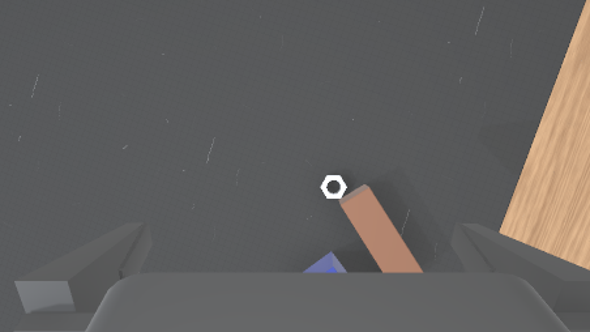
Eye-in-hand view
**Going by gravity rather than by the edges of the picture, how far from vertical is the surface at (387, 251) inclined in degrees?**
90

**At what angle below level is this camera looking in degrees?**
86

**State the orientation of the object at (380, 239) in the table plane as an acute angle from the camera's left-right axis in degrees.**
58

